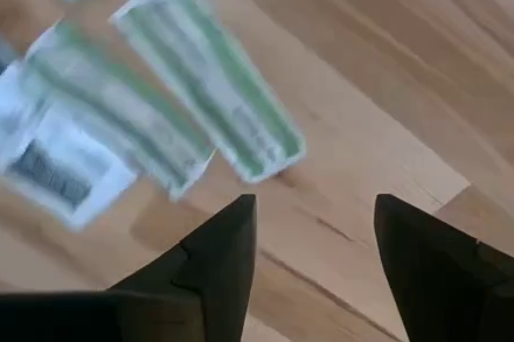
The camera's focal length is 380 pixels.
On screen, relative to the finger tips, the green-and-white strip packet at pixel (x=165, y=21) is higher.
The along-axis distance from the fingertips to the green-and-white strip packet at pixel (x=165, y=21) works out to 0.057m.
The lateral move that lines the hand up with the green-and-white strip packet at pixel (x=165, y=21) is 0.057m left.
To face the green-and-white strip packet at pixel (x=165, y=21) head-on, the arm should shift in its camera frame up.
